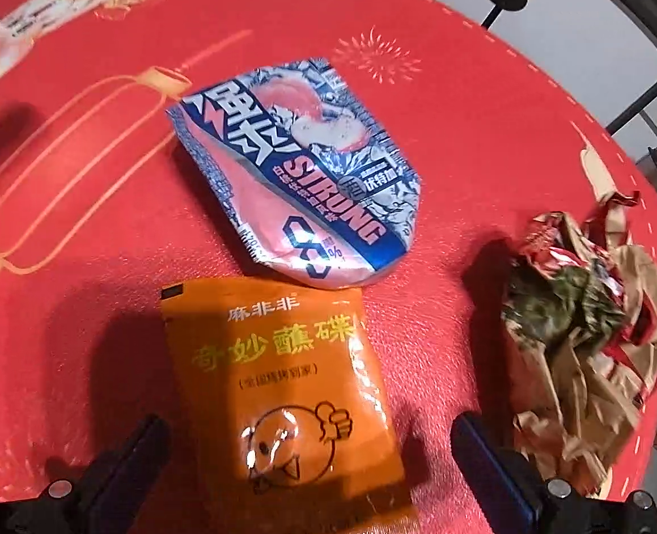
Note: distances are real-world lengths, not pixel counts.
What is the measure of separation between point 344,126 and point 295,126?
0.072ft

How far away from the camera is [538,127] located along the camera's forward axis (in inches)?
9.34

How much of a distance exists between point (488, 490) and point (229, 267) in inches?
4.85

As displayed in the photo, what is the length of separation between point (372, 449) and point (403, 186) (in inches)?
4.25

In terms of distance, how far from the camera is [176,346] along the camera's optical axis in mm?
119

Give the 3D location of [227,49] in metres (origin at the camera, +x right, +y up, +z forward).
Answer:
(-0.063, 0.149, 0.194)

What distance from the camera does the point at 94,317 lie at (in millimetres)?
119

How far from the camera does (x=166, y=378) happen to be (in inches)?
4.59

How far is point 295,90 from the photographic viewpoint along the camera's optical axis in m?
0.151

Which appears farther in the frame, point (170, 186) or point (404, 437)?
point (170, 186)

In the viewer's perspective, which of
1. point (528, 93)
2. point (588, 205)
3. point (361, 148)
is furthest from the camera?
point (528, 93)

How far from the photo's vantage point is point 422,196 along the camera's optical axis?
0.572ft

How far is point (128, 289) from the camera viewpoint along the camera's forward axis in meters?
0.126

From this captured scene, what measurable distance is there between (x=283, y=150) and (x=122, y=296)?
0.089m

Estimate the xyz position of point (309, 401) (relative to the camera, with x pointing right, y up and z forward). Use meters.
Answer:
(-0.006, -0.047, 0.115)

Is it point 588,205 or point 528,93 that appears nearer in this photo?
point 588,205

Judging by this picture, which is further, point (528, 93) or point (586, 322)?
point (528, 93)

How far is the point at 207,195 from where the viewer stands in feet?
0.490

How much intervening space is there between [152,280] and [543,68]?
1.438 ft

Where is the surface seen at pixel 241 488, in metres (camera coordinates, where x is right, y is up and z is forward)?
(-0.030, -0.076, 0.101)

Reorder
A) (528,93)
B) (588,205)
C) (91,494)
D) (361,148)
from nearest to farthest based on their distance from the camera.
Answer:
(91,494), (361,148), (588,205), (528,93)

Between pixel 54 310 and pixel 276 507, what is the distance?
0.122m

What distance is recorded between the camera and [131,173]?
14.6 cm
